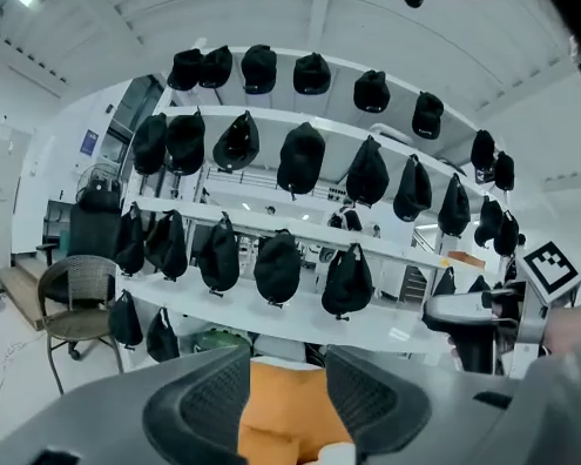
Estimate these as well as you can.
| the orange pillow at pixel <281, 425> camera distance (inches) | 14.0 |
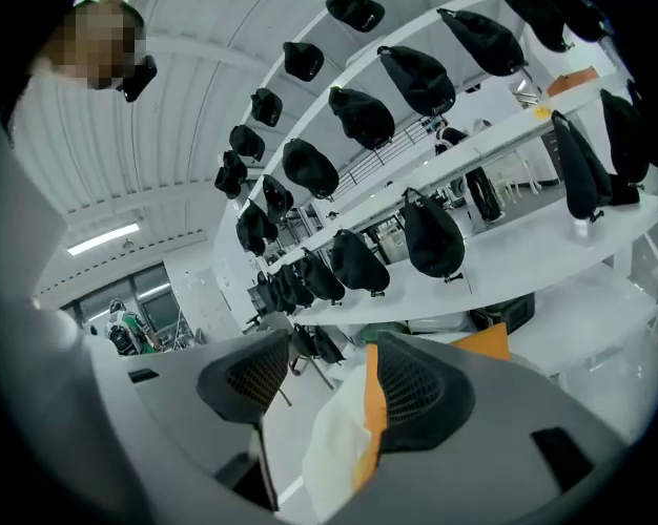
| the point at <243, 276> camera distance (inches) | 142.2 |
